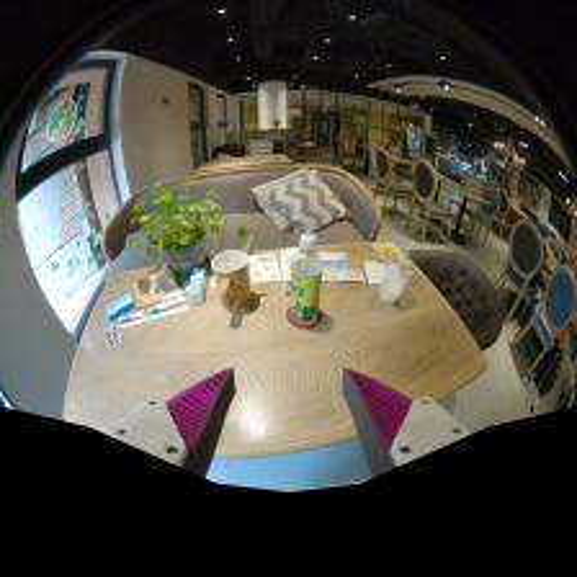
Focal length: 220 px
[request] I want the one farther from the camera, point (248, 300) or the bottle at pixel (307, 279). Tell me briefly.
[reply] Looking at point (248, 300) and the bottle at pixel (307, 279), the one further back is point (248, 300).
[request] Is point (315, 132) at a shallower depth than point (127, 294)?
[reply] nope
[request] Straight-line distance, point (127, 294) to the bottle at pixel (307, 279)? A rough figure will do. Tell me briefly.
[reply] A string stretched from point (127, 294) to the bottle at pixel (307, 279) would measure 55 centimeters.
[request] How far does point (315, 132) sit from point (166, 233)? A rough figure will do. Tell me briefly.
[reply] A string stretched from point (166, 233) to point (315, 132) would measure 612 centimeters.
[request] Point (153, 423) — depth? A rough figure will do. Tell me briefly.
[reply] The range from the camera to point (153, 423) is 7 centimeters.
